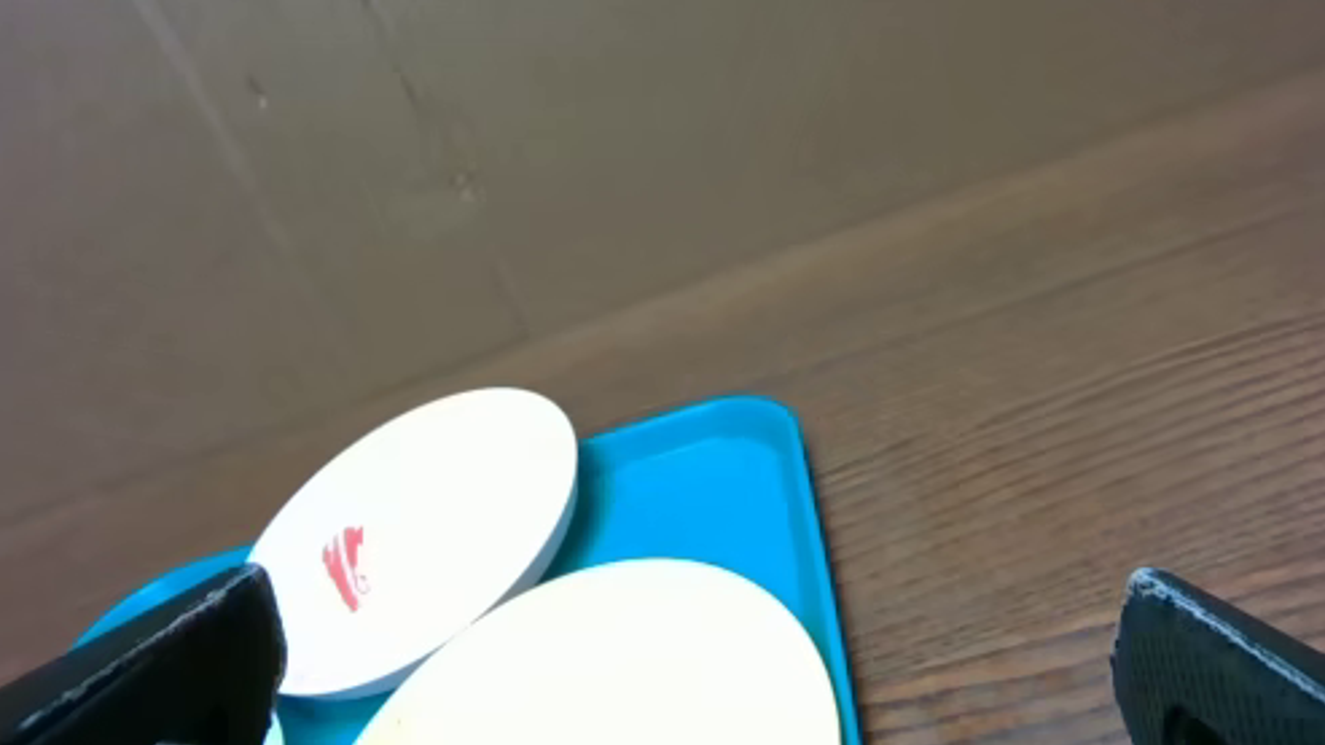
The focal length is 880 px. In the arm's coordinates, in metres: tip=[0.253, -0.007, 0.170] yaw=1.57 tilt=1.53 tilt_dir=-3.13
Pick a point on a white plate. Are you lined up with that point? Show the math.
White plate: at (423, 528)
Spot straight below the gripper: below the picture
Offset right in the picture ≈ -0.222 m
Offset up in the picture ≈ 0.286 m
Picture right, in the arm's axes = (cos(yaw), sin(yaw)) = (cos(1.57), sin(1.57)) = (0.001, 1.000)
Picture up, in the arm's axes = (-sin(yaw), cos(yaw)) = (-1.000, 0.001)
Move = offset right * picture right + offset up * picture up = -0.222 * (0.001, 1.000) + 0.286 * (-1.000, 0.001) = (-0.286, -0.222) m
Goal = tip + move = (0.253, -0.007) + (-0.286, -0.222) = (-0.033, -0.229) m
Distance to move = sqrt((-0.286)^2 + (-0.222)^2) = 0.362 m
Lined up (within 0.02 m)? 0.362 >= 0.02, so no
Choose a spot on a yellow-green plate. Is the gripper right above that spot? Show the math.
Yellow-green plate: at (622, 689)
Spot straight below the gripper: below the picture
Offset right in the picture ≈ -0.097 m
Offset up in the picture ≈ 0.154 m
Picture right, in the arm's axes = (cos(yaw), sin(yaw)) = (cos(1.57), sin(1.57)) = (0.001, 1.000)
Picture up, in the arm's axes = (-sin(yaw), cos(yaw)) = (-1.000, 0.001)
Move = offset right * picture right + offset up * picture up = -0.097 * (0.001, 1.000) + 0.154 * (-1.000, 0.001) = (-0.154, -0.097) m
Goal = tip + move = (0.253, -0.007) + (-0.154, -0.097) = (0.099, -0.104) m
Distance to move = sqrt((-0.154)^2 + (-0.097)^2) = 0.182 m
Lined up (within 0.02 m)? 0.182 >= 0.02, so no
